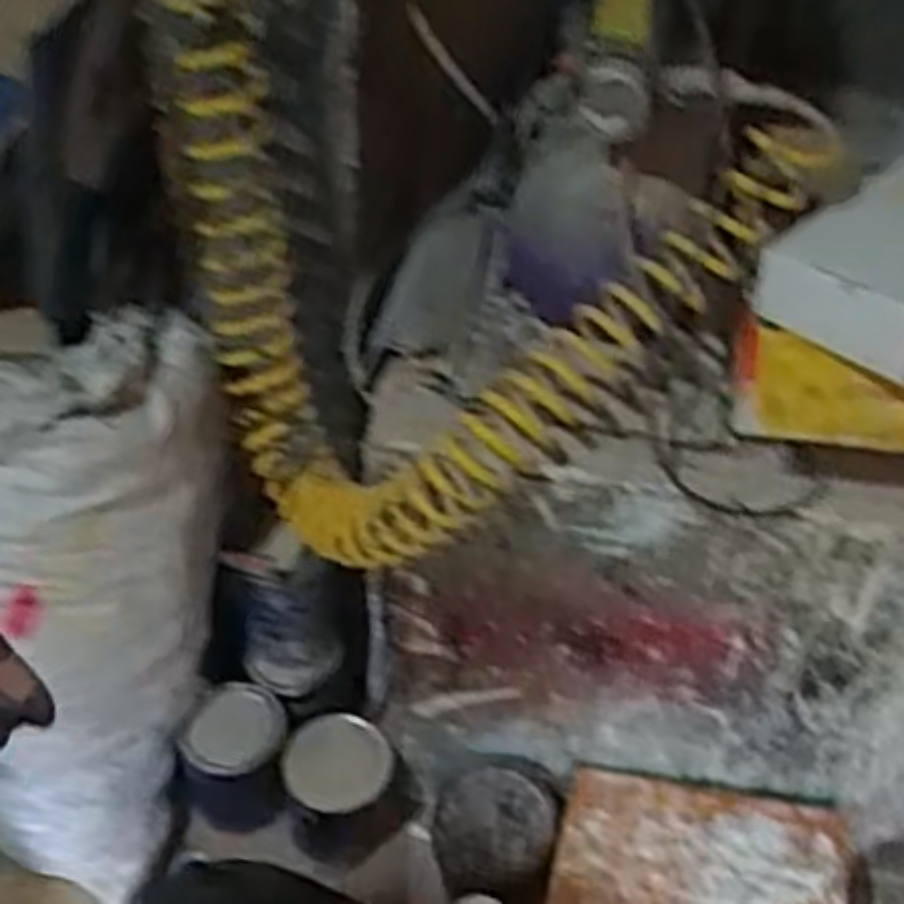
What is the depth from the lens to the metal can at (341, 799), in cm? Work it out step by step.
Opposite edges: (349, 713), (349, 866)
Actual size across the view ≈ 16.0 cm
Apparent size = 866 - 713 = 153 px
Focal length ≈ 1170 px
Depth = focal length × actual size / apparent size = 1170 × 16.0 / 153 = 122.4 cm
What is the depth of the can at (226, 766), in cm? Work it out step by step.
Opposite edges: (233, 682), (233, 832)
Actual size across the view ≈ 15.9 cm
Apparent size = 832 - 682 = 150 px
Depth = focal length × actual size / apparent size = 1170 × 15.9 / 150 = 124.0 cm
